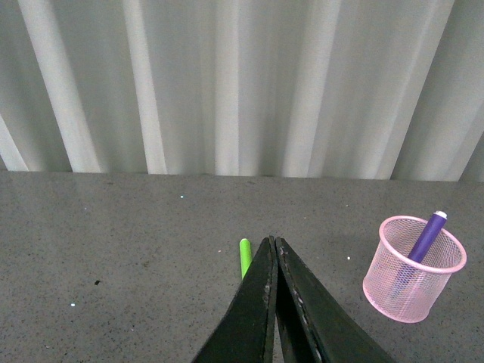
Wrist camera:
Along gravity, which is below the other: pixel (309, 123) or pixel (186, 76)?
pixel (309, 123)
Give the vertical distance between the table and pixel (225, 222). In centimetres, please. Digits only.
0.0
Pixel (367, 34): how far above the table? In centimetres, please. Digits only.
28.5
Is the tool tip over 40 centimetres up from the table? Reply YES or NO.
NO
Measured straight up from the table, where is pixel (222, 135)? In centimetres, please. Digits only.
9.2
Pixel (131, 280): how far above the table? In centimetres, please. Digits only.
0.0
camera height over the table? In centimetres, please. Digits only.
32.1
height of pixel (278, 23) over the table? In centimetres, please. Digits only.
29.5
